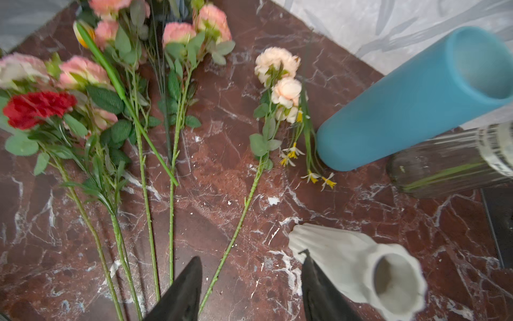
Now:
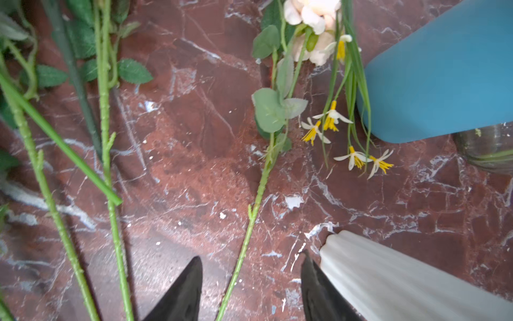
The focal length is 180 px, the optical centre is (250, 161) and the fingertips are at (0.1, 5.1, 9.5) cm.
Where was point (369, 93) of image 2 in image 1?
[320, 140]
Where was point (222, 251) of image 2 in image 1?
[227, 224]
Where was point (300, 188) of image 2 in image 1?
[278, 193]
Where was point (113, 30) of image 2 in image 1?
[185, 102]
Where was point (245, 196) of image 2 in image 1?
[244, 193]
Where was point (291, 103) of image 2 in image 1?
[272, 142]
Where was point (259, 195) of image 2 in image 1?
[251, 192]
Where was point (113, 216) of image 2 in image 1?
[172, 193]
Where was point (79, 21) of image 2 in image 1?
[171, 98]
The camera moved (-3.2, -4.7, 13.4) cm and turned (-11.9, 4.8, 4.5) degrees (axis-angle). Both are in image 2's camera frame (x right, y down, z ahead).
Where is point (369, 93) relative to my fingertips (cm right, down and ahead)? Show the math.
Same point in image 1: (320, 140)
Lens distortion: small
Without the rotation = (320, 140) rotated by (11.9, -4.8, -4.5) degrees = (303, 97)
Disparity in x = 303 - 369 = -66 px
Pixels from centre = 303 - 250 = 53 px
Depth = (focal length · move right - pixels from centre · move ahead) / disparity = (180 · (-3.2) - 53 · 13.4) / (-66) = (-576 - 710.2) / (-66) = -1286.2 / (-66) = 19.5 cm
Right of the camera ≈ 12.9 cm
Down from the camera ≈ -6.9 cm
Offset = (right, down, depth) - fingertips = (12.9, -6.9, 19.5) - (0.1, 5.1, 9.5) = (12.8, -12.0, 10.0) cm
Between the fingers? no
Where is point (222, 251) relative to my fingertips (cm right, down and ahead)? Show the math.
Same point in image 1: (227, 224)
Lens distortion: small
Without the rotation = (227, 224) rotated by (11.9, -4.8, -4.5) degrees = (216, 187)
Disparity in y = 187 - 251 = -64 px
Pixels from centre = 187 - 161 = 26 px
Depth = (focal length · move down - pixels from centre · move ahead) / disparity = (180 · (-4.7) - 26 · 13.4) / (-64) = (-846 - 348.4) / (-64) = -1194.4 / (-64) = 18.7 cm
Right of the camera ≈ -2.9 cm
Down from the camera ≈ 8.6 cm
Offset = (right, down, depth) - fingertips = (-2.9, 8.6, 18.7) - (0.1, 5.1, 9.5) = (-3.0, 3.5, 9.2) cm
Between the fingers? no
